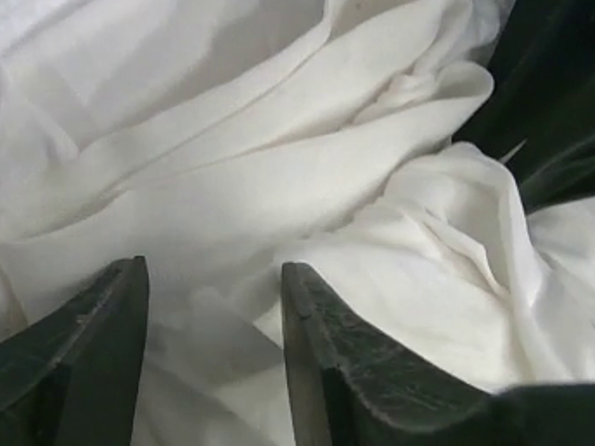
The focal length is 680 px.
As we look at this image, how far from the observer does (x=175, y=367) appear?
0.483 ft

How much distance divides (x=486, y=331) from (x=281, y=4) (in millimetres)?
103

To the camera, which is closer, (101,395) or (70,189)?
(101,395)

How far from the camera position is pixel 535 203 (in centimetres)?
20.6

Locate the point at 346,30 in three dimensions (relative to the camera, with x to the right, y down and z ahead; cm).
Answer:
(1.2, -4.9, 17.1)

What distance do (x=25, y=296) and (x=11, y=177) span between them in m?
0.03

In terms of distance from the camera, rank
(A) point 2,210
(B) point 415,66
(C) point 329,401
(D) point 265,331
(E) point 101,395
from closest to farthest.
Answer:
(C) point 329,401 < (E) point 101,395 < (A) point 2,210 < (D) point 265,331 < (B) point 415,66

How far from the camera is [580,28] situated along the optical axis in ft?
0.61

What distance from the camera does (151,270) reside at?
0.14 metres

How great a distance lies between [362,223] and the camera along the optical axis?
0.550 feet

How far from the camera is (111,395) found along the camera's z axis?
0.11 meters

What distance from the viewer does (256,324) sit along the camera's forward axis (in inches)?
6.05

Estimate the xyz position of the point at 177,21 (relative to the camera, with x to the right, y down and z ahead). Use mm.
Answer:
(-29, -49, 162)

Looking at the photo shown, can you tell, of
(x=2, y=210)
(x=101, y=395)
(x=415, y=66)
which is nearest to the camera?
(x=101, y=395)

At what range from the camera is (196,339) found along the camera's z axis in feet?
0.48

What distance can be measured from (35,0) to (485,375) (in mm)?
143

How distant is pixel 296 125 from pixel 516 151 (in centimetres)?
7.2

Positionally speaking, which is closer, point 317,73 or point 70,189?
point 70,189

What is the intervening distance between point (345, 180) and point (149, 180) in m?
0.05

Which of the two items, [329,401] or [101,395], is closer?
[329,401]

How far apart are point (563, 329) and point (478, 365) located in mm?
27

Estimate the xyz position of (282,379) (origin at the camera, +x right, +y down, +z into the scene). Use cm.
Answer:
(-0.4, 3.4, 15.0)

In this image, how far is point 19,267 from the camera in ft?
0.43
